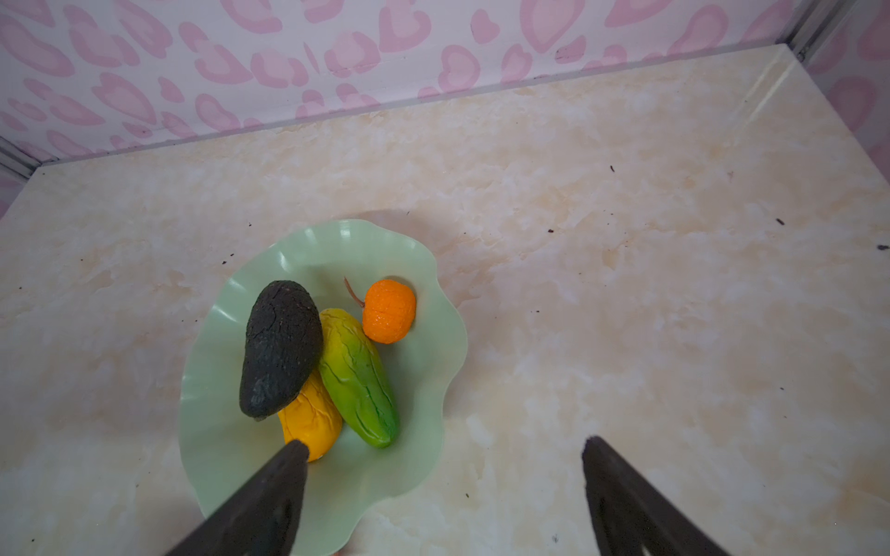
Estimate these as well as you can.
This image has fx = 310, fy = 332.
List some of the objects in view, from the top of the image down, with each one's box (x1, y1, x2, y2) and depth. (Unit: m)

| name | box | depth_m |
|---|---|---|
| light green bowl | [179, 220, 468, 556] | 0.234 |
| orange fruit | [346, 279, 416, 344] | 0.251 |
| green mango | [318, 309, 399, 448] | 0.240 |
| yellow mango | [278, 369, 343, 462] | 0.236 |

